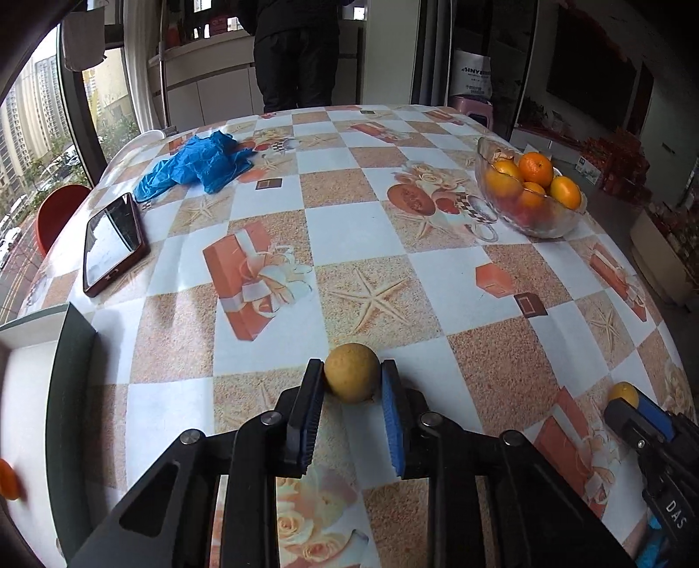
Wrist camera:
**Question:** Hey, how wide's the small tan round fruit located at (x=353, y=369)? [millimetres] A rough figure will do. Answer in JSON.
**Answer:** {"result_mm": 24}

